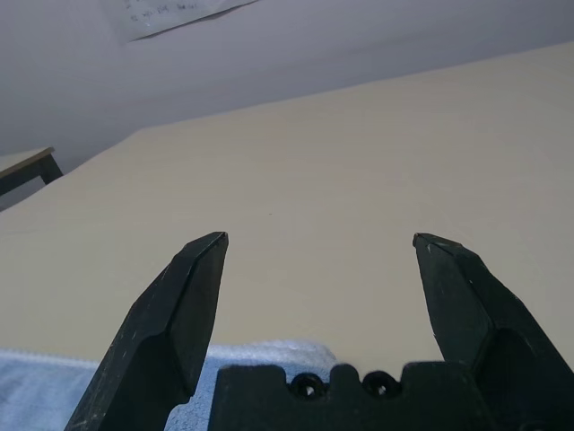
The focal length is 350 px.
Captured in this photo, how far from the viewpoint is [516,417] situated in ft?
0.24

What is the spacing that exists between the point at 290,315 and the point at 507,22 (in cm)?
107.3

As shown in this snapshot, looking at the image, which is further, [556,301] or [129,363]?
[556,301]

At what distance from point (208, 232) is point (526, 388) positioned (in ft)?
1.21

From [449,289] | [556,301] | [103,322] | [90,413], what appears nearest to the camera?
[90,413]

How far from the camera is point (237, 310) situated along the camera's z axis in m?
0.28

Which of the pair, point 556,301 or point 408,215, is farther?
point 408,215

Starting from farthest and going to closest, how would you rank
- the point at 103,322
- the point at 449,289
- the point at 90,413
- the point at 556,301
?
the point at 103,322
the point at 556,301
the point at 449,289
the point at 90,413

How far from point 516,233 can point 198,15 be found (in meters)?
1.15

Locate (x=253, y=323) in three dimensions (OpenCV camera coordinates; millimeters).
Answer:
(-21, 77, 259)

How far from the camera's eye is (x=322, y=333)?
23.5 cm

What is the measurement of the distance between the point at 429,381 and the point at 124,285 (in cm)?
34.3

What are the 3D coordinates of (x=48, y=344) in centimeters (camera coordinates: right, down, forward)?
(-19.5, 10.5, 29.5)

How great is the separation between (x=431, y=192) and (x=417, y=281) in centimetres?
14.4

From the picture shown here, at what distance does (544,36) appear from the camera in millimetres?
934

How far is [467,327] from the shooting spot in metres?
0.09

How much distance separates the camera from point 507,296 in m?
0.08

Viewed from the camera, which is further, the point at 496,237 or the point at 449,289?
the point at 496,237

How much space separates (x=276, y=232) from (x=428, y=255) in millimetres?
267

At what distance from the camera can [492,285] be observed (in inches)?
3.43

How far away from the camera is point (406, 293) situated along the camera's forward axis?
251 millimetres

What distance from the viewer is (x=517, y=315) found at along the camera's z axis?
0.08 metres

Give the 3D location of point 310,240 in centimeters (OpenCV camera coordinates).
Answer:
(2.7, 2.2, 34.2)
